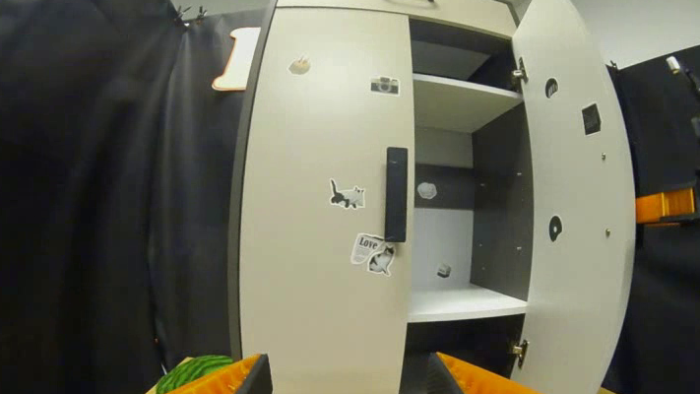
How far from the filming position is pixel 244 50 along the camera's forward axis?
2.790ft

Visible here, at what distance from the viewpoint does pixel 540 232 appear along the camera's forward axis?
17.70 inches

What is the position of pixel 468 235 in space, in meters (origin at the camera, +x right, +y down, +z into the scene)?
(0.297, 0.107, 0.746)

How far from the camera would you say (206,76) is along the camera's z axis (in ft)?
2.811

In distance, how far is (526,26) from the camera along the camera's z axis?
442 millimetres

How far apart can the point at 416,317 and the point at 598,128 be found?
410mm

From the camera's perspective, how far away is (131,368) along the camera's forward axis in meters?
0.598

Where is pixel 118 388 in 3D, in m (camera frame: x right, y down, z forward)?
(-0.630, 0.567, 0.518)

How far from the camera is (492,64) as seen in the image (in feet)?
1.995

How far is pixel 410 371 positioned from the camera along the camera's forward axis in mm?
568

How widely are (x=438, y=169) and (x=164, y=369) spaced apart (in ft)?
3.578

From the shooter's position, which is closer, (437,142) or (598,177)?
(598,177)

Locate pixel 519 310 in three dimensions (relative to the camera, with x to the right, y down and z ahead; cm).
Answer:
(29.5, 21.7, 45.5)

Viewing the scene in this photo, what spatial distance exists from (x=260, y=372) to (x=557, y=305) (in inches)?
17.42

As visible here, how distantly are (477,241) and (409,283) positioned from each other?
1.188 feet

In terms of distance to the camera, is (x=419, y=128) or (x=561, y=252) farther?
(x=419, y=128)

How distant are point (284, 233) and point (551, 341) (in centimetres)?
44.6

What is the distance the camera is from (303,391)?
409 mm

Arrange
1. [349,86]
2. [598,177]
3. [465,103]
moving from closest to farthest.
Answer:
1. [598,177]
2. [349,86]
3. [465,103]

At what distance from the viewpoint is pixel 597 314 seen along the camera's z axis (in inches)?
11.06

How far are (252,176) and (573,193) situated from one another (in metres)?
0.455

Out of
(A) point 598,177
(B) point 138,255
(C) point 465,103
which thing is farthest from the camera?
(B) point 138,255

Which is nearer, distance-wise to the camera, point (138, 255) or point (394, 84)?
point (394, 84)
